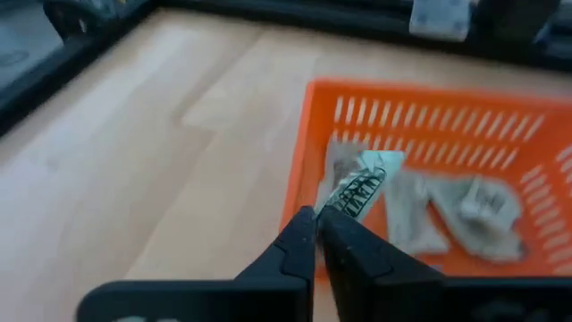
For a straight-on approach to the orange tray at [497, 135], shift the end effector 4 inches right and 1 inch up.
